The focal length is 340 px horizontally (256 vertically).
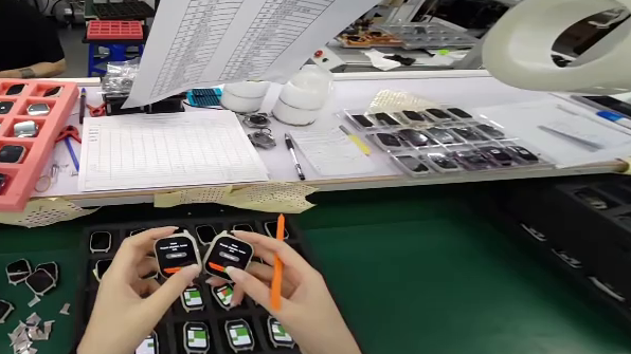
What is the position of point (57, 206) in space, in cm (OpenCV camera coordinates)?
(-37.3, 7.6, 43.7)

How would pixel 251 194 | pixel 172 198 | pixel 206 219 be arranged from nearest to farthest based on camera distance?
pixel 172 198 < pixel 251 194 < pixel 206 219

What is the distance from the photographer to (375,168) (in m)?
0.684

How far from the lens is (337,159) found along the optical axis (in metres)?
0.665

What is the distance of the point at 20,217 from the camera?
17.29 inches

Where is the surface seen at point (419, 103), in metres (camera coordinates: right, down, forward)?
(0.224, -0.228, 0.903)

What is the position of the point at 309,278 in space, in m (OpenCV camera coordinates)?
(-0.010, 0.108, 0.326)

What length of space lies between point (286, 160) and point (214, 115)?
18.4 centimetres

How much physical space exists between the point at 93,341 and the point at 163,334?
0.359 m

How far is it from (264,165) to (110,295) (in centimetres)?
37.8

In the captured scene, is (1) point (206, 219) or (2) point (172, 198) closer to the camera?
(2) point (172, 198)

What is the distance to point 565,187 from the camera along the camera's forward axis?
3.339 feet

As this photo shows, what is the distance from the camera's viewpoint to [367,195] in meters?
0.874

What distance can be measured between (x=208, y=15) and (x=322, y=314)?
11.87 inches

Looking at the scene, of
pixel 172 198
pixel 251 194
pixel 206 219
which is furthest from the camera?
pixel 206 219

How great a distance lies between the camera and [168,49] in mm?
195

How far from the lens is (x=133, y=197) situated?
0.475m

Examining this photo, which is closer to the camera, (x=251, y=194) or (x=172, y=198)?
(x=172, y=198)

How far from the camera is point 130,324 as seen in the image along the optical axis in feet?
0.811

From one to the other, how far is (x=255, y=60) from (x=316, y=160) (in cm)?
35.9

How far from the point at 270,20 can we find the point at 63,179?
418 mm

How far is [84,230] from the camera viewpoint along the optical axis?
1.931 ft
